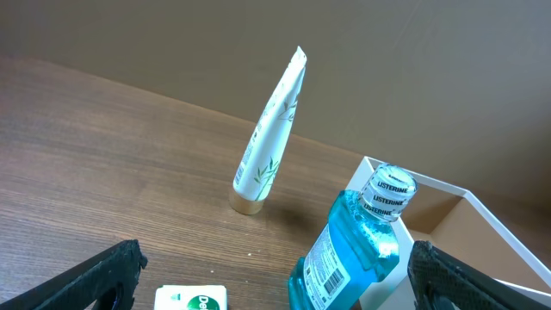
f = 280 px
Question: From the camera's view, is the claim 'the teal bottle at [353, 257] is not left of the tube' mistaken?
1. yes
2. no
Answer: 2

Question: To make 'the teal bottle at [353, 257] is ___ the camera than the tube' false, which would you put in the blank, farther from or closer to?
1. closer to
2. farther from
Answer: 2

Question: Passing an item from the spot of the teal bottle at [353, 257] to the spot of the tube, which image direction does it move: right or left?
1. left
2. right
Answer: 1

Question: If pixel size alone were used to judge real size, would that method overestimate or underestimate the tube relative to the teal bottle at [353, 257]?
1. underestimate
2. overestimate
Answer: 1

